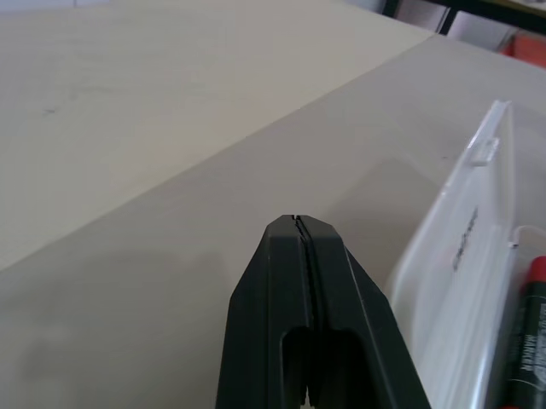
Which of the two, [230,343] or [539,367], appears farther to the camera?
[539,367]

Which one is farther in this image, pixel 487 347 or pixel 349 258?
pixel 487 347

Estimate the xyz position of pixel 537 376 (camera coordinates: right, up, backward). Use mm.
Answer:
(110, -70, -137)

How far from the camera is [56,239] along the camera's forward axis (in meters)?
0.17

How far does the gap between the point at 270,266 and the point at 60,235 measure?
15.6 centimetres

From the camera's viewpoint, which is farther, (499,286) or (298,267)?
(499,286)

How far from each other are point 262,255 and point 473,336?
0.13 metres

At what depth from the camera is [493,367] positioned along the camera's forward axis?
14.9 centimetres

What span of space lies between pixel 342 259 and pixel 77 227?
164 millimetres

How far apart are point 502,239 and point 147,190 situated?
21.6 centimetres

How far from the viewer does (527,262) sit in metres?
0.19

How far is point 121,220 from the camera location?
18.9 centimetres

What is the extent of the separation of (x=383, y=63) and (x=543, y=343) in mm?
388

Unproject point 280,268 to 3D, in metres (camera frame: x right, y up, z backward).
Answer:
(0.002, -0.012, -0.067)

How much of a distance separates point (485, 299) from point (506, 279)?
0.091ft

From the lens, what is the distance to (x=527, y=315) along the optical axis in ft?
0.53

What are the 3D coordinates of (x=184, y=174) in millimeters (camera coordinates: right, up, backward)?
(-58, 21, -224)

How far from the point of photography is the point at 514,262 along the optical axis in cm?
19.1

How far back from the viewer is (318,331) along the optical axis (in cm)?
6.0

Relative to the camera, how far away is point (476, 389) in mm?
138

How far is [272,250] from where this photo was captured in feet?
0.23
